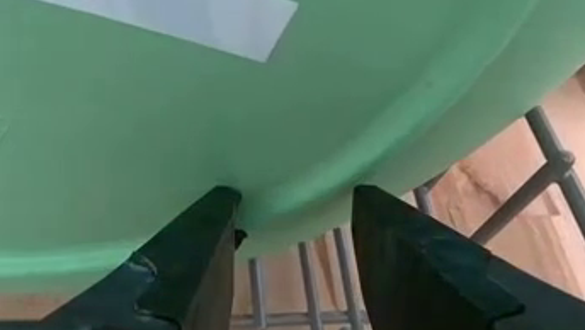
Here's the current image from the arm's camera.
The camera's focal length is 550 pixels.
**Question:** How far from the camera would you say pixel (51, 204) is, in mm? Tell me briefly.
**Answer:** About 106mm from the camera.

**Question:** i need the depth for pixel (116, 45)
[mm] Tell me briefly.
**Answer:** Approximately 85mm.

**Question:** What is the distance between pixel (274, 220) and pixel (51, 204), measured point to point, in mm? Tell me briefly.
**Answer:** Looks like 44mm.

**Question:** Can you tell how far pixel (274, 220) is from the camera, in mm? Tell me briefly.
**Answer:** 108mm from the camera.

